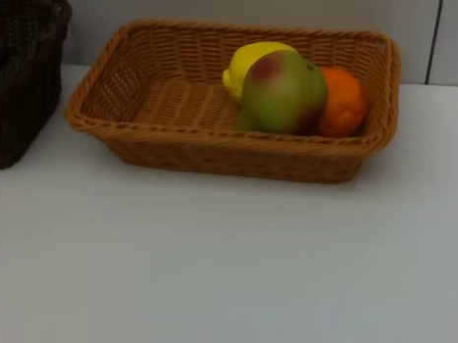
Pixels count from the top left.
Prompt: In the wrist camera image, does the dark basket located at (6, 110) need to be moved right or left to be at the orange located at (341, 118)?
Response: right

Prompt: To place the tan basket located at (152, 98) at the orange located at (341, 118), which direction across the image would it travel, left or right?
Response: right

